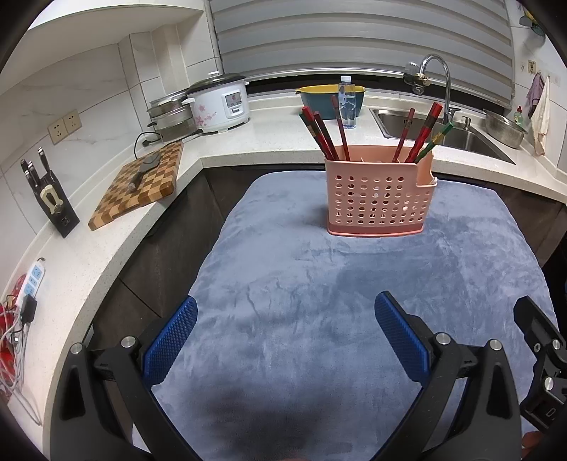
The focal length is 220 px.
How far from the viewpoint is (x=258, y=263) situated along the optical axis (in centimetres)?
35.6

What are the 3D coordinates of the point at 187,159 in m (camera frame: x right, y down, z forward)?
(-0.315, -0.234, 0.642)

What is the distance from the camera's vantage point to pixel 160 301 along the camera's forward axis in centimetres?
50.4

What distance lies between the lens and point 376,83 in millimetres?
861

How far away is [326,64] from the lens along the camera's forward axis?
32.46 inches

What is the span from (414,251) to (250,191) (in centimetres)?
40.7

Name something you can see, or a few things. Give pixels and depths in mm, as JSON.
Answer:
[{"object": "checkered cutting board", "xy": [142, 184], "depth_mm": 504}, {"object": "grey-blue cloth", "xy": [319, 301], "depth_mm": 288}, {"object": "white counter", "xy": [106, 245], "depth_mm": 378}, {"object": "pink perforated utensil basket", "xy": [379, 197], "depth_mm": 308}]

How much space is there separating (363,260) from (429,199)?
155mm

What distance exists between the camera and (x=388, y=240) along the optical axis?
35.1cm

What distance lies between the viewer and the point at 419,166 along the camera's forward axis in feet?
1.034

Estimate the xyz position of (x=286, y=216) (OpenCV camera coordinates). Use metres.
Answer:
(0.005, -0.027, 0.436)

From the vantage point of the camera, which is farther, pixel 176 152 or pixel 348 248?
pixel 176 152

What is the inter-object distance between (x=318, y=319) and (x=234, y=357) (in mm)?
121

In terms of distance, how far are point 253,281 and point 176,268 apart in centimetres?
36.3

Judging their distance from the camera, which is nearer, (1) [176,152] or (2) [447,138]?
(1) [176,152]

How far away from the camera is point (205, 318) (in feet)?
0.955

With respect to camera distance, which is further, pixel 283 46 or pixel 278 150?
pixel 283 46

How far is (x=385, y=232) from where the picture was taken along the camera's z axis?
14.15 inches
